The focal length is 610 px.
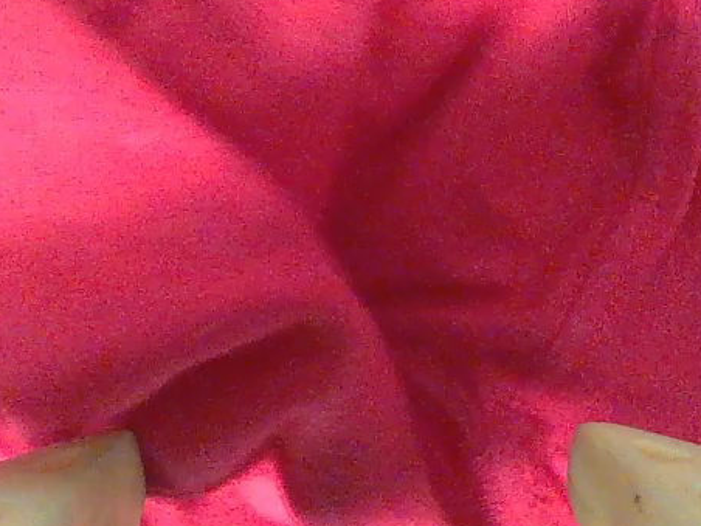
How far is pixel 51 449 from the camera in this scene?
0.277 ft

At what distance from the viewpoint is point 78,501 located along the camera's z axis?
0.248 feet

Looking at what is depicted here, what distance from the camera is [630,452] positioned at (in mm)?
81

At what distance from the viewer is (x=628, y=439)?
0.084 metres

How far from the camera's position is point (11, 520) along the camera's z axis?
6.8 cm

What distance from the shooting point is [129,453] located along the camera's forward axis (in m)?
0.091

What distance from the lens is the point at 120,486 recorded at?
88 mm

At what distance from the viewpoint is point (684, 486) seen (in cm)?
7.2
